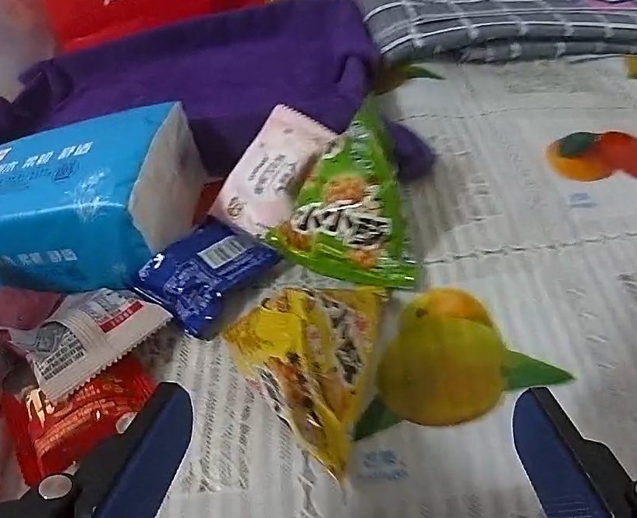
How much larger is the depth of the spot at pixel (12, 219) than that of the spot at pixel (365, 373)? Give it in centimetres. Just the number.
4.5
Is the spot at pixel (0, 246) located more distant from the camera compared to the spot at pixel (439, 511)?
yes
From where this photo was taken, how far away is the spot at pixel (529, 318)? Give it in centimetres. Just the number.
18.7
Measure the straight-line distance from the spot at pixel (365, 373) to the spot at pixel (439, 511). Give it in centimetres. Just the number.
5.5
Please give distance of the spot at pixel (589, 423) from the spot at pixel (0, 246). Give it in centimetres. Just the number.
29.0
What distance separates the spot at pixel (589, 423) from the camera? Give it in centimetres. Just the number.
15.0
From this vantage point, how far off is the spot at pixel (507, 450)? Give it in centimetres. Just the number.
15.2
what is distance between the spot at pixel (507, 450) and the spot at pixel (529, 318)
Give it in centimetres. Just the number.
6.0
